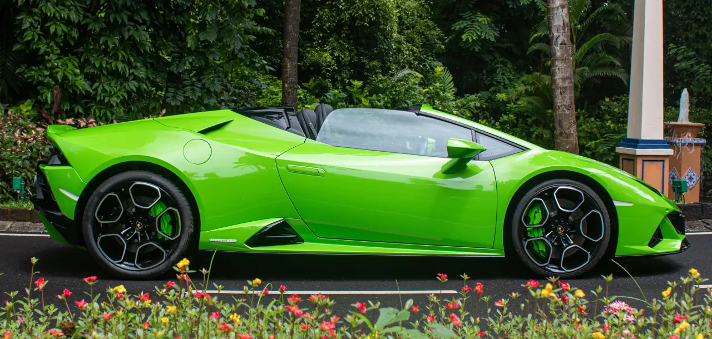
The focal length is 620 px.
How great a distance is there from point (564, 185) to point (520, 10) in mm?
13765

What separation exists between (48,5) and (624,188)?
648cm

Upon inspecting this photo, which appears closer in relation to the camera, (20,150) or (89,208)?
(89,208)

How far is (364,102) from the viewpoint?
30.6 ft

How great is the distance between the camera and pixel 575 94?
41.3 feet

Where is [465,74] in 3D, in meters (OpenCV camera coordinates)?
(3.08, -2.67, 17.41)

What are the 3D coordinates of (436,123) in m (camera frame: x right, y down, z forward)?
(0.56, -0.32, 4.35)

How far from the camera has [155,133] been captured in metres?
4.20

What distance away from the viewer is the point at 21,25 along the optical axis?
7508 mm

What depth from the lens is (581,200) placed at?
13.6 feet

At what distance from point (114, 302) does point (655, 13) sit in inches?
269

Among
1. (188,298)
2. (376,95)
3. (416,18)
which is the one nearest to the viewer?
(188,298)

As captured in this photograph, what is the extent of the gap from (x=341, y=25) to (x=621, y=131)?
8.83 m

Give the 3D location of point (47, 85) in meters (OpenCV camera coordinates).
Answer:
(-3.76, -1.03, 7.58)

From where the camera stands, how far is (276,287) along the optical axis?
13.1 feet

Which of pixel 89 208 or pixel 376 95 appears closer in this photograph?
pixel 89 208

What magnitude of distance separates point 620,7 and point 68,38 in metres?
13.0

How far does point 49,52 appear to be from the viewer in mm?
7496

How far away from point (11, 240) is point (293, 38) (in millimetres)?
5220

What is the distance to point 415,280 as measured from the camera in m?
4.25

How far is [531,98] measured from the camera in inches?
426

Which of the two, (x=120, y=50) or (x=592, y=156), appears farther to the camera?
(x=592, y=156)

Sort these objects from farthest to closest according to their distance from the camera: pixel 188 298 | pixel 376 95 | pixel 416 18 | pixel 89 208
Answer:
pixel 416 18 → pixel 376 95 → pixel 89 208 → pixel 188 298
